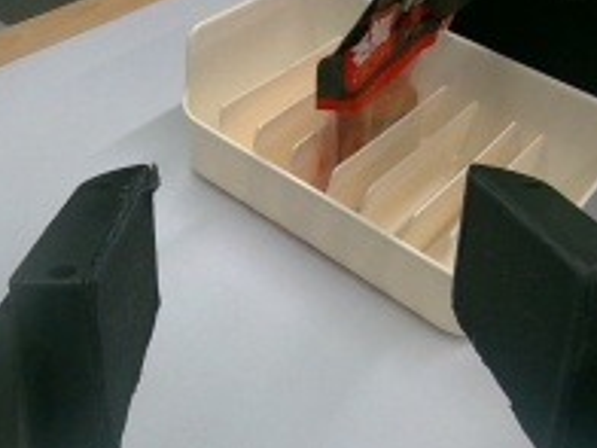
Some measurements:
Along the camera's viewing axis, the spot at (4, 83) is 18.7 inches out.
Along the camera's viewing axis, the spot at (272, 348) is 13.4 inches out.
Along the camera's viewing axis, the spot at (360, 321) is 14.3 inches out.
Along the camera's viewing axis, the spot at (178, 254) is 14.9 inches out.
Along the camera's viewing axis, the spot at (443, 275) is 13.0 inches out.
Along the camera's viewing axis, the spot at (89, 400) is 3.1 inches out.
